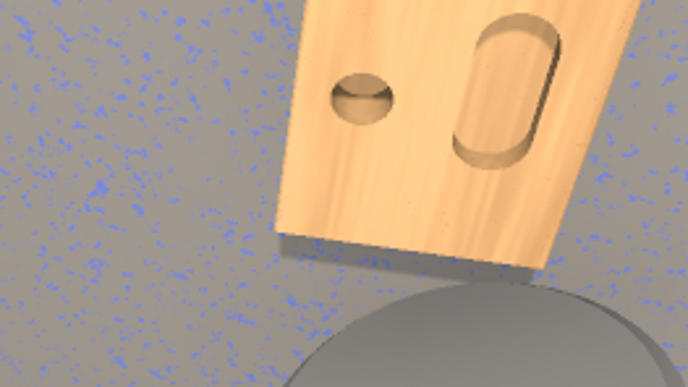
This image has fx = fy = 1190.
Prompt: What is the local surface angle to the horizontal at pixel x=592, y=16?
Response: Approx. 0°

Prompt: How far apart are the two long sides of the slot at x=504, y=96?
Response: Approx. 1.4 centimeters

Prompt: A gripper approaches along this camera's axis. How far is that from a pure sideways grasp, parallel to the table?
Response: Approx. 50°

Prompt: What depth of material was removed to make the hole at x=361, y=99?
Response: Approx. 0.9 centimeters

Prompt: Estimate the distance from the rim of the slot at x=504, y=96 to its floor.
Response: Approx. 0.5 centimeters

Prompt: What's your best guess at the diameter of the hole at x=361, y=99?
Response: Approx. 1.1 centimeters

